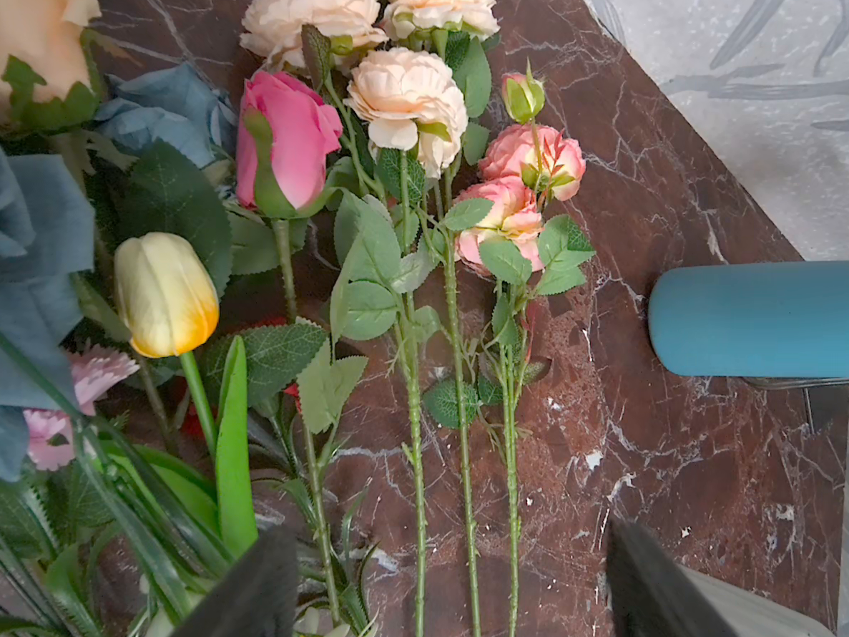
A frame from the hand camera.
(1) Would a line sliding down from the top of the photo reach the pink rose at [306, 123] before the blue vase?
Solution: yes
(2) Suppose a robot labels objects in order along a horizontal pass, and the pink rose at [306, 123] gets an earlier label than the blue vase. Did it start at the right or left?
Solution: left
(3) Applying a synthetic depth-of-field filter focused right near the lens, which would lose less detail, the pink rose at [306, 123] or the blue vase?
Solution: the pink rose
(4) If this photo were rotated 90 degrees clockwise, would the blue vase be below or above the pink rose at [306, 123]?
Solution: below
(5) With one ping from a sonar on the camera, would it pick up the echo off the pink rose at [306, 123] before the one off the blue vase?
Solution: yes
